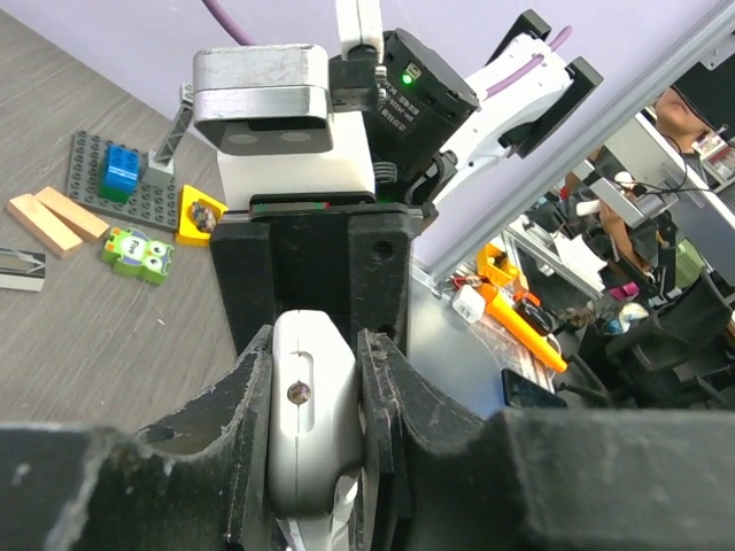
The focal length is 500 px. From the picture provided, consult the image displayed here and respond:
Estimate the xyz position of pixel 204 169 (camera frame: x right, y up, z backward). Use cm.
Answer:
(-24.2, 15.8, -72.1)

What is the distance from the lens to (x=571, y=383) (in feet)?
9.63

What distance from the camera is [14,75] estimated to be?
1.955 feet

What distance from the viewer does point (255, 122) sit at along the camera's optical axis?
5.89 inches

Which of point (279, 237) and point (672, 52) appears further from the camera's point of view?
point (672, 52)

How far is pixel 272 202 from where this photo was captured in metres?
0.20

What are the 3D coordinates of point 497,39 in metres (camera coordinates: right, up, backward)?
(0.181, 0.330, -0.703)

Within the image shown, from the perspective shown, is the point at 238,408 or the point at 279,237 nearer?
the point at 238,408

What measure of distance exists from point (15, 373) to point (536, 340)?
2.852 ft

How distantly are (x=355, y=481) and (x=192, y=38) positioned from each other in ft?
2.48

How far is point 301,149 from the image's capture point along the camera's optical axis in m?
0.18

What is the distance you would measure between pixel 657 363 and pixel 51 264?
116.08 inches

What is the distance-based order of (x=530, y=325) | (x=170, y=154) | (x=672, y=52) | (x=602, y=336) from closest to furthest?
(x=170, y=154) < (x=672, y=52) < (x=530, y=325) < (x=602, y=336)

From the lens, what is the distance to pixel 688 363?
281.8 centimetres

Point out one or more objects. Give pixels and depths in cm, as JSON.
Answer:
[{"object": "remote control", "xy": [312, 442], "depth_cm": 10.1}]

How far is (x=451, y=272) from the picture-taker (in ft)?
3.06

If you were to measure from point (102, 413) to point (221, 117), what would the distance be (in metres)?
0.37

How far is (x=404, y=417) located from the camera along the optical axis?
8.0 cm
